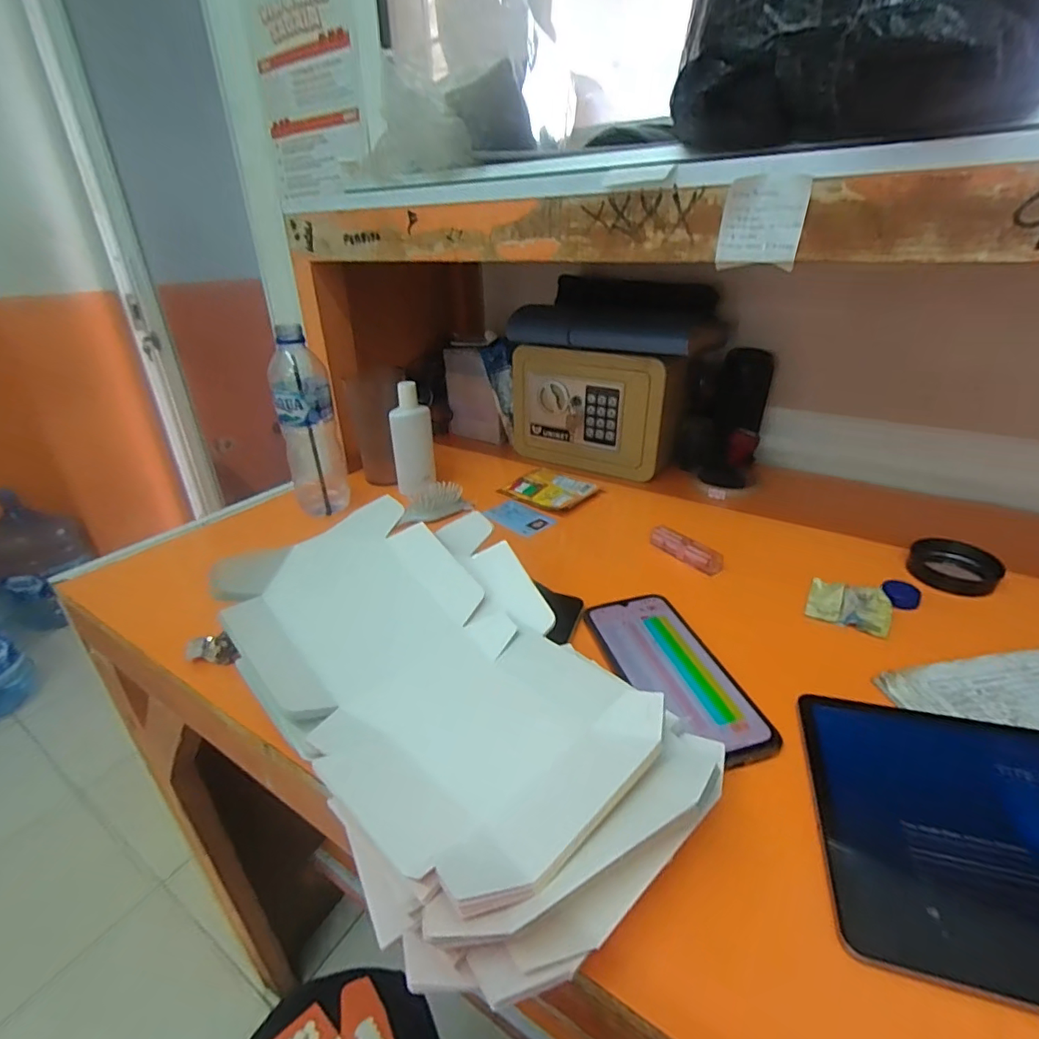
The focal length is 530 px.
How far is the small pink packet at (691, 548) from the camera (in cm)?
56.1
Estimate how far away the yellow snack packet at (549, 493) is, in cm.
70.5
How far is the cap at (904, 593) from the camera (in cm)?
48.6
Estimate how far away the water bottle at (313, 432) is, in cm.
64.1
